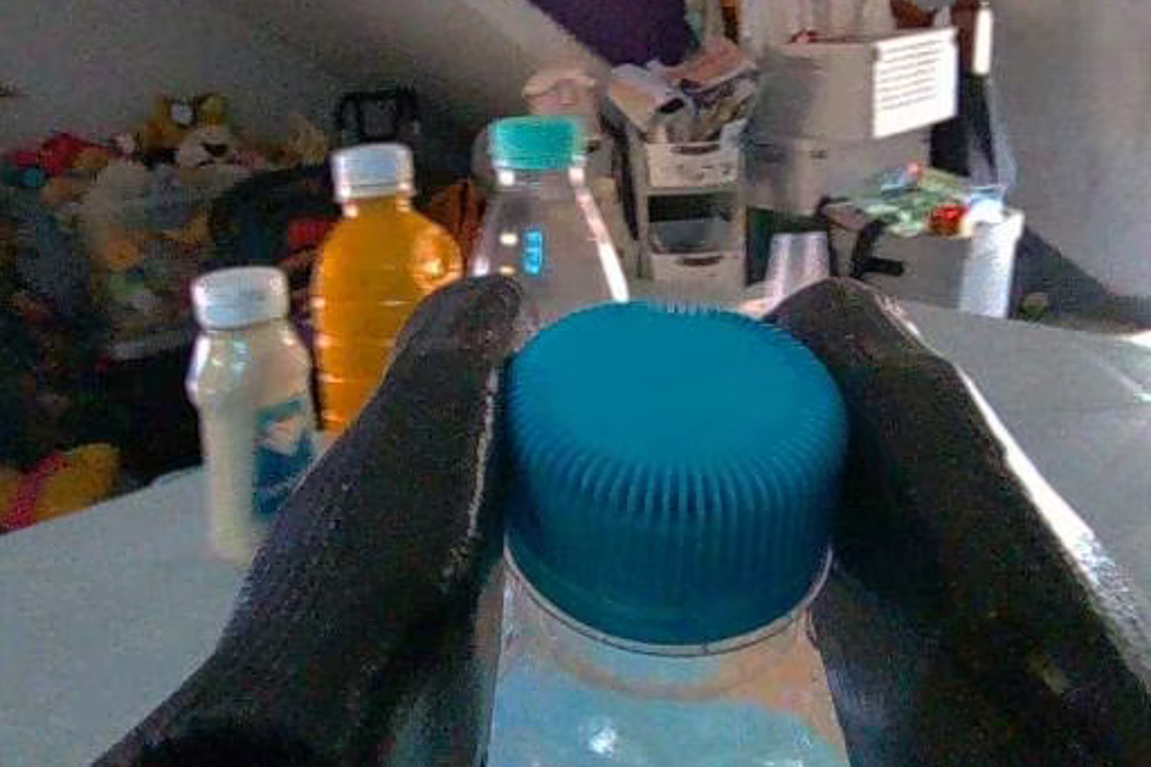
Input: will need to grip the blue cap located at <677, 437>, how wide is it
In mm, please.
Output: 26 millimetres.
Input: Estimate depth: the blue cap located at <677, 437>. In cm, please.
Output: 7.2 centimetres.
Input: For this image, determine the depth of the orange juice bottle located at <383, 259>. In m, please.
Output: 0.367 metres.
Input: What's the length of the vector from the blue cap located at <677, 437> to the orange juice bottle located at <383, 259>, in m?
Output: 0.307 metres.
